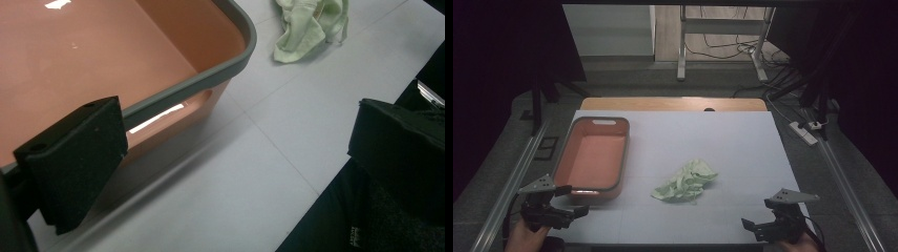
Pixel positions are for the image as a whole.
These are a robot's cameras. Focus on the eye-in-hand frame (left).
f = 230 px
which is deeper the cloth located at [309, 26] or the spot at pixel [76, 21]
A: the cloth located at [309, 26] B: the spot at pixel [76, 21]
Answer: A
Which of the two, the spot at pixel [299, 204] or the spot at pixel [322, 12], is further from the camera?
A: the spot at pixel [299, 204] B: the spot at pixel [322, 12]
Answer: B
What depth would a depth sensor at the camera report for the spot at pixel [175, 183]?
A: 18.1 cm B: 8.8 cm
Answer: A
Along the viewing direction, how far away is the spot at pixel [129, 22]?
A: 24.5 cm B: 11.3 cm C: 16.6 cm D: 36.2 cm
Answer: A
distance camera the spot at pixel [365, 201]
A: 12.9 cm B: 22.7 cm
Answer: B
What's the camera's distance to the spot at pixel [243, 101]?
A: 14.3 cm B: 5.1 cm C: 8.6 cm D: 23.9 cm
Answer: D
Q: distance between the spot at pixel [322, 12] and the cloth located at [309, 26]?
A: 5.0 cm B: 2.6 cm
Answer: B
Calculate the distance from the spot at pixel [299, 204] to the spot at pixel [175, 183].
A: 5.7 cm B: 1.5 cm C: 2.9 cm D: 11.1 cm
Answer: D
